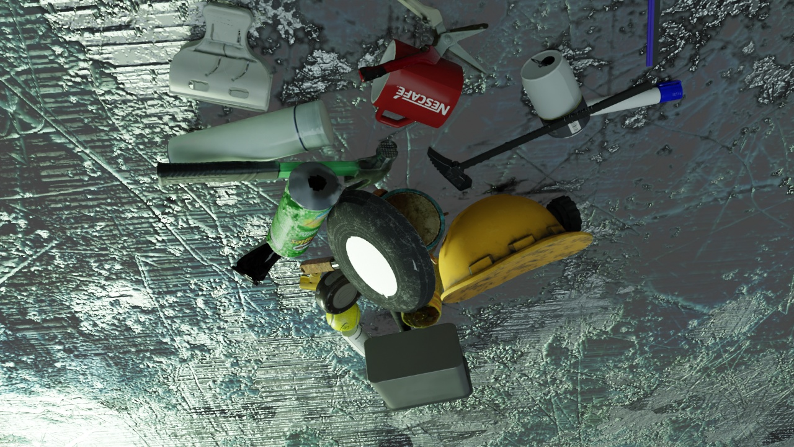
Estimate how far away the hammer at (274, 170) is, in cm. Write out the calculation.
Opposite edges: (159, 182), (396, 158)
True size across the view ≈ 33.7 cm
Size in pixels = √((396 − 159)² + (182 − 158)²) = 238 px
Focal length ≈ 570 px
Depth = focal length × true size / size in pixels = 570 × 33.7 / 238 = 80.7 cm
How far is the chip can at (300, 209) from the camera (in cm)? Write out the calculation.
Opposite edges: (327, 166), (273, 251)
True size across the view ≈ 14.7 cm
Size in pixels = √((327 − 273)² + (251 − 166)²) = 101 px
Depth = focal length × true size / size in pixels = 570 × 14.7 / 101 = 83.0 cm
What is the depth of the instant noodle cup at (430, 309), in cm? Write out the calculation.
Opposite edges: (437, 258), (405, 324)
True size across the view ≈ 13.2 cm
Size in pixels = √((437 − 405)² + (324 − 258)²) = 73 px
Depth = focal length × true size / size in pixels = 570 × 13.2 / 73 = 103.1 cm
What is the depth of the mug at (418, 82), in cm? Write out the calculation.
Opposite edges: (373, 80), (452, 112)
True size across the view ≈ 11.5 cm
Size in pixels = √((452 − 373)² + (112 − 80)²) = 85 px
Depth = focal length × true size / size in pixels = 570 × 11.5 / 85 = 77.1 cm
